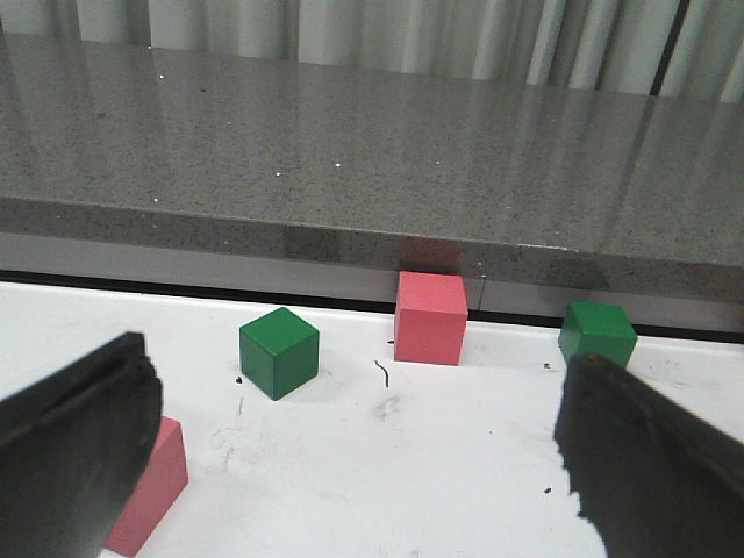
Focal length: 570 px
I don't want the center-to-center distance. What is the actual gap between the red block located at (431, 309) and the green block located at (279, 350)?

Approx. 0.070 m.

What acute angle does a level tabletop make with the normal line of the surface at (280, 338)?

Approx. 89 degrees.

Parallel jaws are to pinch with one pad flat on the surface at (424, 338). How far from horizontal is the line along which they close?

Approx. 0 degrees.

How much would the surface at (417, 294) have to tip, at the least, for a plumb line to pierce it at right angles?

Approx. 1 degree.

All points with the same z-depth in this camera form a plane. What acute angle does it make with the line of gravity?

Approx. 34 degrees.

